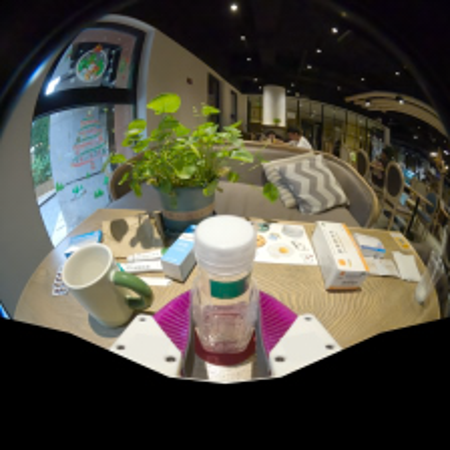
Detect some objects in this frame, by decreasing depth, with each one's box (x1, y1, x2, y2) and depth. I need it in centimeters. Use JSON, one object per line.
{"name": "wooden chair", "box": [356, 149, 372, 185], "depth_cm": 194.8}
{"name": "gray sofa", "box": [108, 141, 380, 227], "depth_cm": 110.1}
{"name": "wooden chair", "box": [108, 153, 143, 201], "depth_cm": 100.4}
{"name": "gray zigzag cushion", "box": [279, 155, 350, 213], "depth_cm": 98.5}
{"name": "brown paper bag", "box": [102, 215, 165, 259], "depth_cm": 34.7}
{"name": "blue white box", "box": [64, 231, 102, 257], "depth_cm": 30.1}
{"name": "potted green plant", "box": [104, 92, 263, 231], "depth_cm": 28.1}
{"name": "blue white box", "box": [161, 225, 197, 281], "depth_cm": 25.7}
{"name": "white orange box", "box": [311, 221, 368, 291], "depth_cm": 23.3}
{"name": "white mug", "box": [62, 243, 153, 327], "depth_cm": 19.1}

